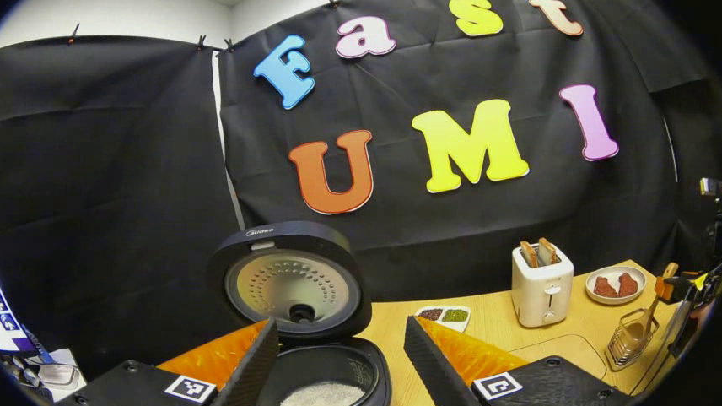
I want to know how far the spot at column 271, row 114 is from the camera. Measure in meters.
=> Roughly 0.945 meters.
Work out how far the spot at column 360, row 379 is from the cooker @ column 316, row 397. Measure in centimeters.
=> Roughly 8.1 centimeters.
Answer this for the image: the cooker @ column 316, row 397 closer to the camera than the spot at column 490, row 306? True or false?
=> True.
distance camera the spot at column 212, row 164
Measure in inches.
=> Roughly 36.8 inches.
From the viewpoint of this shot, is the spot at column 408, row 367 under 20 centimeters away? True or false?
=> False.
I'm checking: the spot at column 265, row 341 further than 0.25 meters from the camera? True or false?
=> False.
